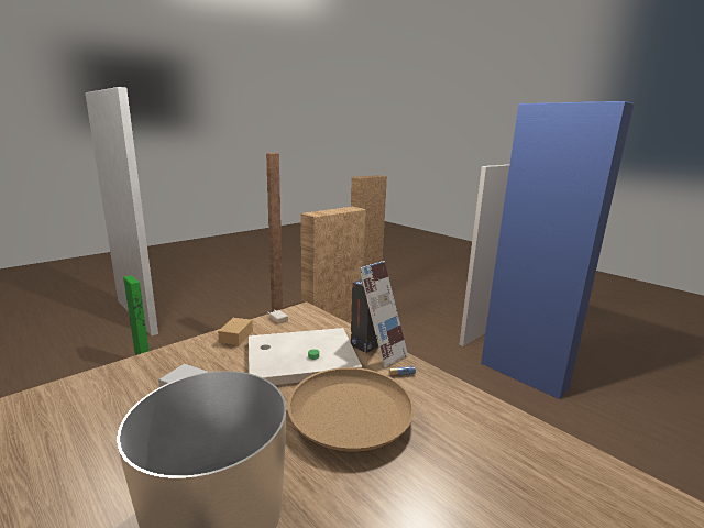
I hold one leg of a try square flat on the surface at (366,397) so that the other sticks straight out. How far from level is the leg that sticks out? around 90 deg
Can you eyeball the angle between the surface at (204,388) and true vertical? around 2 deg
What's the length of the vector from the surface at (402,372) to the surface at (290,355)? around 22.0cm
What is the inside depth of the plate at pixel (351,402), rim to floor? around 1.9cm
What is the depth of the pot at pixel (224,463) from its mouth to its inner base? around 13.8cm
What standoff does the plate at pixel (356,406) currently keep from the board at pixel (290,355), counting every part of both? around 0.8cm
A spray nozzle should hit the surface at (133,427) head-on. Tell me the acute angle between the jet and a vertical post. around 88 deg
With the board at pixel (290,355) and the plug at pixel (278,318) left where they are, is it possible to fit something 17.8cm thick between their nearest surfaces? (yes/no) no
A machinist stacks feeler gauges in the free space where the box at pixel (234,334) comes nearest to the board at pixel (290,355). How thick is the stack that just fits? around 1.6cm
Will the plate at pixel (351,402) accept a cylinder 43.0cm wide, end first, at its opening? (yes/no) no
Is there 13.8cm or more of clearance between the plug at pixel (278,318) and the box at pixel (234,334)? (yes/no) no
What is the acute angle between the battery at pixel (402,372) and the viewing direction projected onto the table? around 79 deg
